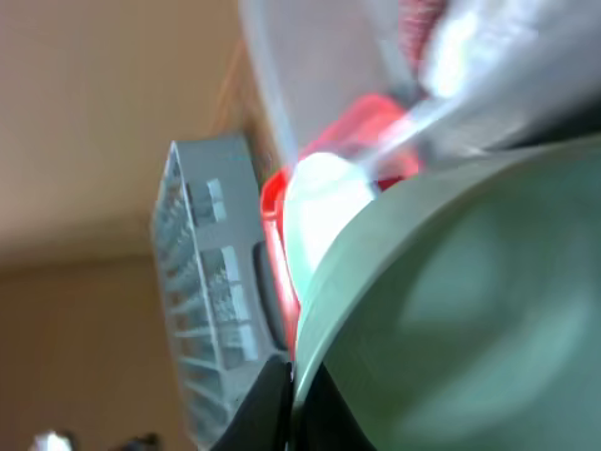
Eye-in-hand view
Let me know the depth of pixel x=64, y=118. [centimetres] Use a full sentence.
Pixel x=64, y=118 sits 61.7 centimetres from the camera.
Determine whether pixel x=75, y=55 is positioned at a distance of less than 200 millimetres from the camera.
No
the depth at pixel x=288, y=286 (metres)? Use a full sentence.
Pixel x=288, y=286 has a depth from the camera of 0.488 metres.
